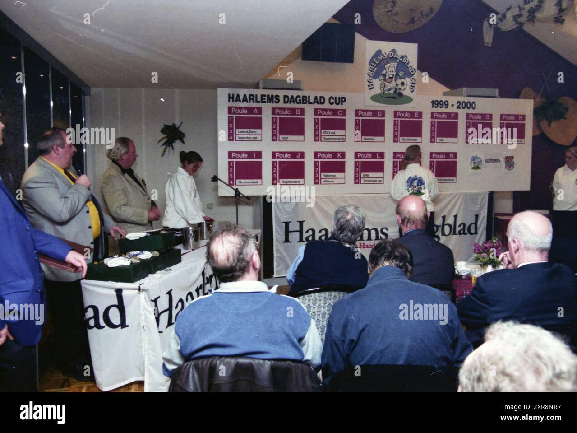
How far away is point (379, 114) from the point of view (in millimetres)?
5248

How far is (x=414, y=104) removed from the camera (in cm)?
535

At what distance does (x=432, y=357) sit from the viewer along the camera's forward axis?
130cm

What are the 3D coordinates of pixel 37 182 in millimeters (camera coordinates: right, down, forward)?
(-1369, -187, 2261)

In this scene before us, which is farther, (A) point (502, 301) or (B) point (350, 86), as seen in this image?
(B) point (350, 86)

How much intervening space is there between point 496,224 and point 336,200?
2.48m

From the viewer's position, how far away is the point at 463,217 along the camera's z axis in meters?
5.57

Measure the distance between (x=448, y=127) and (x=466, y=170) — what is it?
65 centimetres

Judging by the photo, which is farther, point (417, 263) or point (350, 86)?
point (350, 86)

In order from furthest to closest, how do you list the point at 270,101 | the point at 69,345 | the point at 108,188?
the point at 270,101 → the point at 108,188 → the point at 69,345

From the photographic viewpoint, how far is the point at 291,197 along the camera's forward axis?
196 inches

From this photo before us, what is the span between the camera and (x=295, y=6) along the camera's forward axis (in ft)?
8.56

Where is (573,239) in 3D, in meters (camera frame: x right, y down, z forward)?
(1.68, 0.14, 2.43)

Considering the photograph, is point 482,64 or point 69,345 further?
point 482,64

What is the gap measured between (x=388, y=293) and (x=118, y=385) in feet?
5.81

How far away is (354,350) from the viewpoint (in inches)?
53.2

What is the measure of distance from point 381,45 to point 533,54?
2.86 meters

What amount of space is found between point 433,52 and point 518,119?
154cm

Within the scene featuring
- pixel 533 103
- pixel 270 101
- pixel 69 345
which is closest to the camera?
pixel 69 345

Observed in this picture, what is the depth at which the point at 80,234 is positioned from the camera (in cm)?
248

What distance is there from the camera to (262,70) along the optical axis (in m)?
4.34

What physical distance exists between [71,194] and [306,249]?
1.37 meters

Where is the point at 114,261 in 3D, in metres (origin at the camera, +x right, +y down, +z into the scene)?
(-0.93, 0.24, 2.23)
